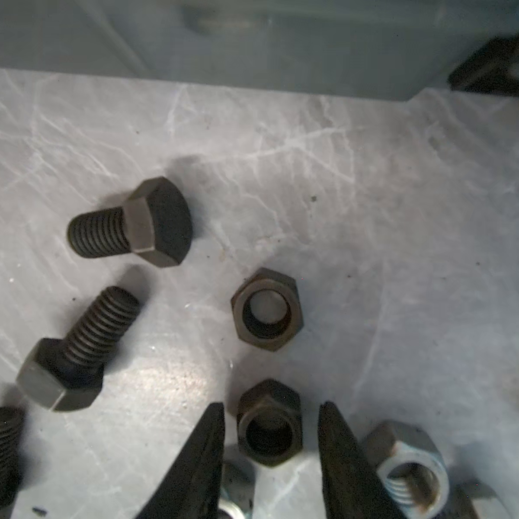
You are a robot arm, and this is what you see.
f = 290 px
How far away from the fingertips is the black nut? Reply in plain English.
I'd put it at 0.2 in.

